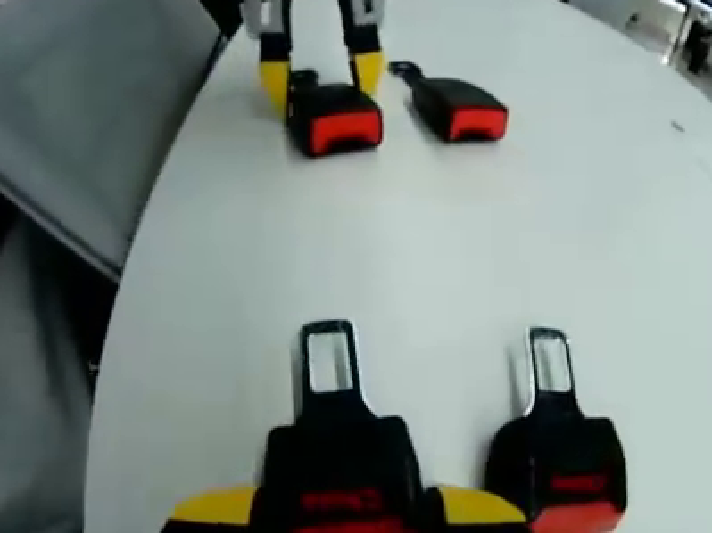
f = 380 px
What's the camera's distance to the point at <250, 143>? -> 25.0 cm
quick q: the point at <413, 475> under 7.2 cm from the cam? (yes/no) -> no
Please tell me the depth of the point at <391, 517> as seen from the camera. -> 9.1 cm
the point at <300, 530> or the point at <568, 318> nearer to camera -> the point at <300, 530>
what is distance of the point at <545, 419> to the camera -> 11.5 cm
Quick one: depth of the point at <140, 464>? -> 11.7 cm
